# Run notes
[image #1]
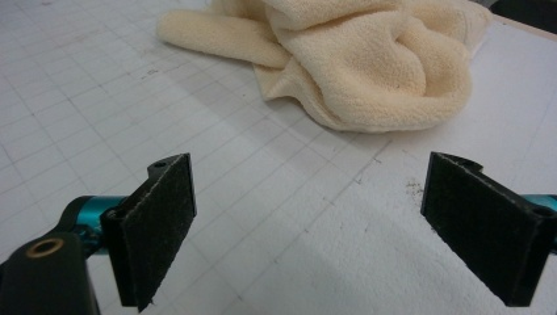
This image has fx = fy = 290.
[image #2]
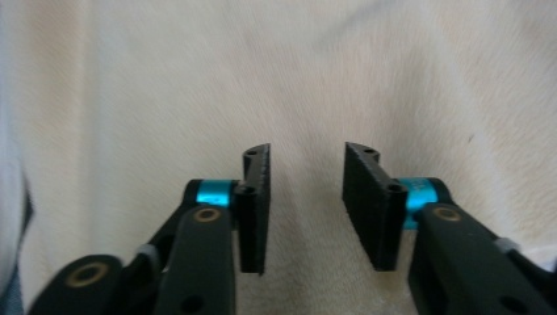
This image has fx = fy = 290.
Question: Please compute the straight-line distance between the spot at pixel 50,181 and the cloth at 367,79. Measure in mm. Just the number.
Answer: 193

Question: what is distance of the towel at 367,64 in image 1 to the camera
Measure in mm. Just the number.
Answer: 190

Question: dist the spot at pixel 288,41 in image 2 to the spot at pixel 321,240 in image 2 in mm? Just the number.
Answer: 121

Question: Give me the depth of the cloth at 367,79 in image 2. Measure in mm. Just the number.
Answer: 168

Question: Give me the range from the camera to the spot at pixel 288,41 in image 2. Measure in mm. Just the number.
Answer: 178

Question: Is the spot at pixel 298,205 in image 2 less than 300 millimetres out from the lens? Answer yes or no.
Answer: Yes.

